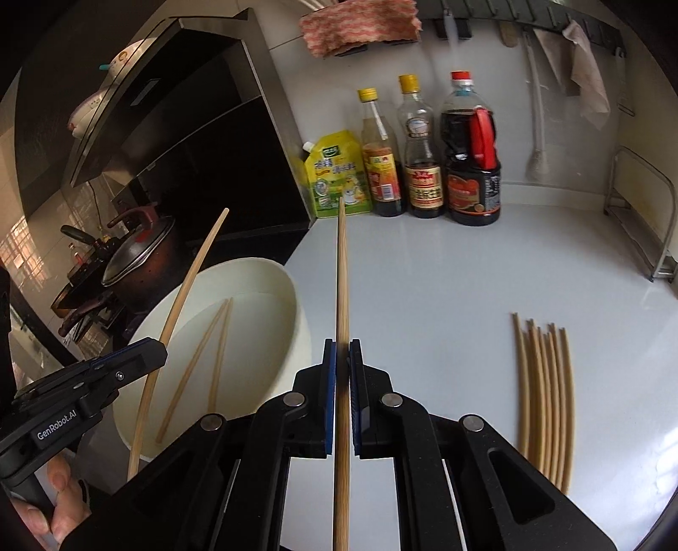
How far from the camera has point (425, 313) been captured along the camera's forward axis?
0.300 metres

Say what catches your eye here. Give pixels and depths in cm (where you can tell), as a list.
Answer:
- basin [292,305]
- yellow-green pouch [337,174]: 49.8 cm
- metal rack [639,215]

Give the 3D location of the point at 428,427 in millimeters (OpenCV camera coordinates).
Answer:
(26, 40, 66)

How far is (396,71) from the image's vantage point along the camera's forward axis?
0.334 m

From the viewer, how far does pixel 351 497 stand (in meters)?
0.172

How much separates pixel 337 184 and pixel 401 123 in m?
0.193

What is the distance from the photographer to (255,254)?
525 mm

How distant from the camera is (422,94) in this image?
347 millimetres

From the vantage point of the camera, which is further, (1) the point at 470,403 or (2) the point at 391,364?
(2) the point at 391,364

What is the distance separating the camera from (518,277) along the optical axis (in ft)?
0.961

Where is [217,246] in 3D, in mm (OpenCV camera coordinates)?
(-325, -113, 630)

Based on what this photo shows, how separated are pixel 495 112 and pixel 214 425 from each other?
1.778 ft

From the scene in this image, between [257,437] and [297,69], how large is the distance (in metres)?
0.571

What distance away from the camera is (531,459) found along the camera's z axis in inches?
5.55

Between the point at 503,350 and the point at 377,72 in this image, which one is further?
the point at 377,72

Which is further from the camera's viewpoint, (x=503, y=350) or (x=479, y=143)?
(x=479, y=143)

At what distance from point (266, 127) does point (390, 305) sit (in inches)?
15.26

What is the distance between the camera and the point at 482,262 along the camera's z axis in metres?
0.331
